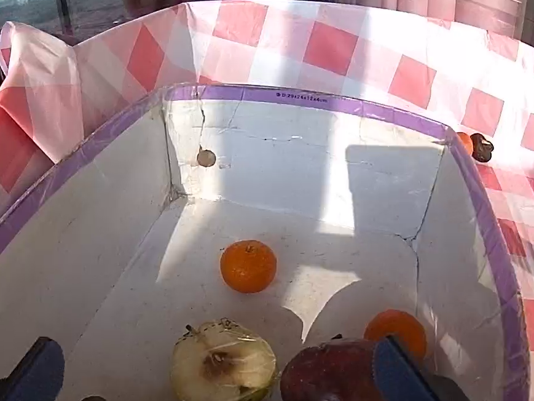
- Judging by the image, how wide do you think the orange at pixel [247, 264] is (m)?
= 0.041
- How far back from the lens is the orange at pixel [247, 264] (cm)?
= 27.3
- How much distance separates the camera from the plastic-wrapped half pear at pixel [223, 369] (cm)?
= 21.1
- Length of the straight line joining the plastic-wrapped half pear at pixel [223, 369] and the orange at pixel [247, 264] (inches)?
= 3.4
